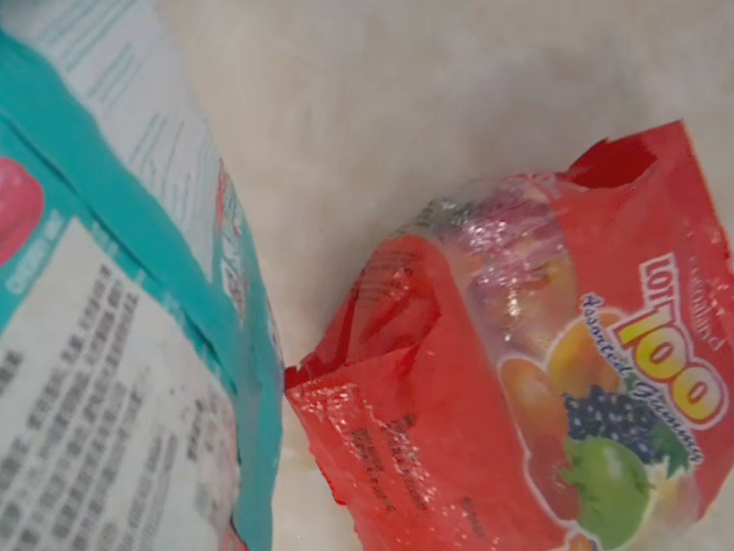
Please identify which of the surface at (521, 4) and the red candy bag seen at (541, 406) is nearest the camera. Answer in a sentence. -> From the camera's viewpoint, the closer of the surface at (521, 4) and the red candy bag seen at (541, 406) is the red candy bag seen at (541, 406).
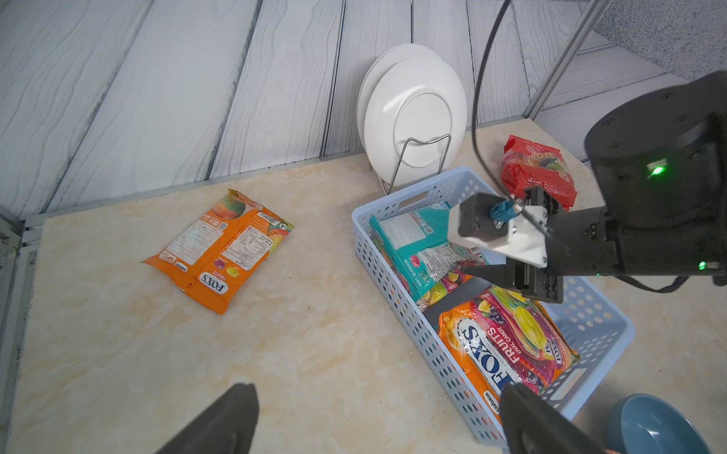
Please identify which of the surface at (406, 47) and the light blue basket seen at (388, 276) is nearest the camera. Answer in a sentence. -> From the camera's viewpoint, the closer of the surface at (406, 47) and the light blue basket seen at (388, 276) is the light blue basket seen at (388, 276).
